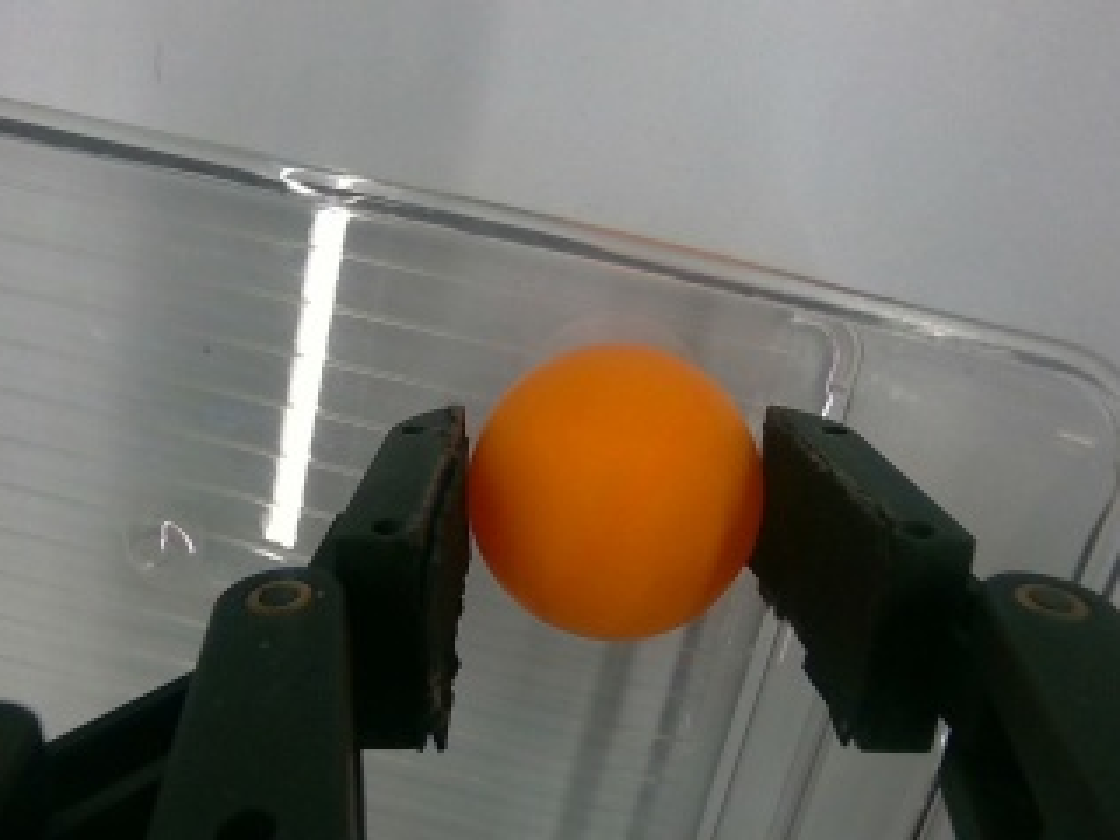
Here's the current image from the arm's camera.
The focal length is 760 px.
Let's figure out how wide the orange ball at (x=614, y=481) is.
1.4 inches
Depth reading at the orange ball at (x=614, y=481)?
3.3 inches
